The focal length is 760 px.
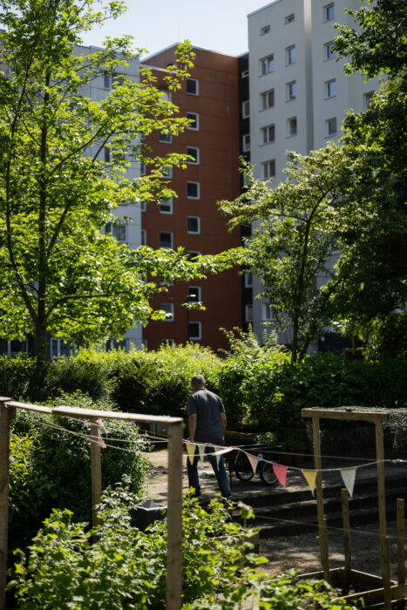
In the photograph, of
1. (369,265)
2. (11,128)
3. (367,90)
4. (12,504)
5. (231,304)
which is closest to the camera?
(12,504)

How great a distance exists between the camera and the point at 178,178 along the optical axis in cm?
5156

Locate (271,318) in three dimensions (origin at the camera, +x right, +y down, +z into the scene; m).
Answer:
(4.58, 0.91, 50.84)

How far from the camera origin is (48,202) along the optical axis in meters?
15.7

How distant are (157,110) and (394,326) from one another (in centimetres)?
898

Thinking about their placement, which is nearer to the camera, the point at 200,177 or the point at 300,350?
the point at 300,350

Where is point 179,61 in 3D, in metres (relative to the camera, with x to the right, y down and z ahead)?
(-0.54, -5.57, 17.27)

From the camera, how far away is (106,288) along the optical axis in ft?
52.7

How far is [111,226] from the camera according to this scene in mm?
49125

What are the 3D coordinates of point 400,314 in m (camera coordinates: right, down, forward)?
(5.45, 0.25, 20.89)

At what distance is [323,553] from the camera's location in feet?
24.2

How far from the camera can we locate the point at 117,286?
16031 millimetres

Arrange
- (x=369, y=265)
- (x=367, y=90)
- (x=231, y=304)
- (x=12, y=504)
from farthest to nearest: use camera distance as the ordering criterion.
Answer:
(x=231, y=304) → (x=367, y=90) → (x=369, y=265) → (x=12, y=504)

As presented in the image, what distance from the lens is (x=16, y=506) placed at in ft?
24.5

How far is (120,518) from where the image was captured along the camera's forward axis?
243 inches

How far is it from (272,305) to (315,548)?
10.6m

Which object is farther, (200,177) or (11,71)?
(200,177)

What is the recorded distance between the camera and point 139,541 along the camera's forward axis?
17.3ft

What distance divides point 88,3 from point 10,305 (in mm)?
6786

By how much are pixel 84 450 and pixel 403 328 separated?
13981 millimetres

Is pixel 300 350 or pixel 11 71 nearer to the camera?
pixel 11 71

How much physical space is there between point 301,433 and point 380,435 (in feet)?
28.5

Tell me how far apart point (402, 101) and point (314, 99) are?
30.1 metres
